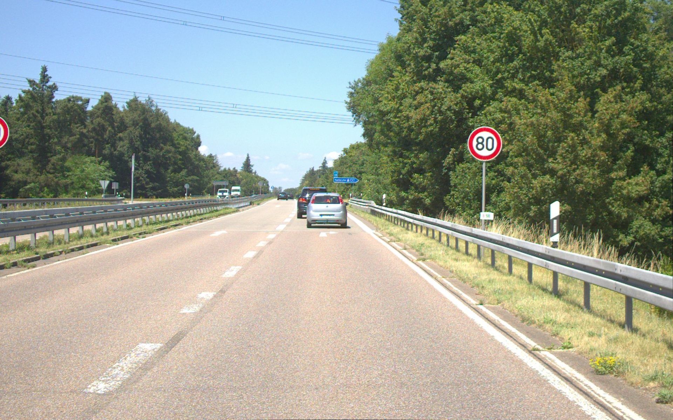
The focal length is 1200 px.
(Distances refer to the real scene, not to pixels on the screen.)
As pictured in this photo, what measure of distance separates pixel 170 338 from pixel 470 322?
372 centimetres

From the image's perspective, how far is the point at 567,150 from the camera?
3647 centimetres

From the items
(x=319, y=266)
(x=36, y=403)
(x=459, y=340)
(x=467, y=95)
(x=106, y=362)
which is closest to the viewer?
(x=36, y=403)

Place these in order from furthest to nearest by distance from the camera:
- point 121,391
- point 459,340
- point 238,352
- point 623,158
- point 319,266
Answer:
point 623,158, point 319,266, point 459,340, point 238,352, point 121,391

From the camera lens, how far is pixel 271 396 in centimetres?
892

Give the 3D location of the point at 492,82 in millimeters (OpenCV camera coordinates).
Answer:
(5795, -4513, 44016)

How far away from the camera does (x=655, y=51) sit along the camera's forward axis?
42.6m

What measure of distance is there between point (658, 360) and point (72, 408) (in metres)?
5.17

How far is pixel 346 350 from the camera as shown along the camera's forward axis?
1159cm

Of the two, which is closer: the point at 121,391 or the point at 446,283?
the point at 121,391

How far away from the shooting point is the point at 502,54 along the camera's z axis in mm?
43143

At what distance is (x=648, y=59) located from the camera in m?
42.2

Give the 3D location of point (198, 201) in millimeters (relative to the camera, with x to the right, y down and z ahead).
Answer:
(-7179, -225, 63358)

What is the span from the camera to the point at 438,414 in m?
8.23

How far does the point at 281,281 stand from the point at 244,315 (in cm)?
527

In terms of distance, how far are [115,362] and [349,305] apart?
5.77 metres

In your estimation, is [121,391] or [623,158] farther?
[623,158]

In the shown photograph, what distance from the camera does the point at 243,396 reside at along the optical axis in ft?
29.3

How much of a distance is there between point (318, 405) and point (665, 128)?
130ft

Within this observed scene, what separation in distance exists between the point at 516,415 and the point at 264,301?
8.70m

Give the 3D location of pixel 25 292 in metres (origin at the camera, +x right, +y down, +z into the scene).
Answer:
(-4.58, 1.29, 17.81)

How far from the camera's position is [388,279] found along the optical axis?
20.9 meters

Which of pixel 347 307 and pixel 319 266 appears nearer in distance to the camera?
pixel 347 307
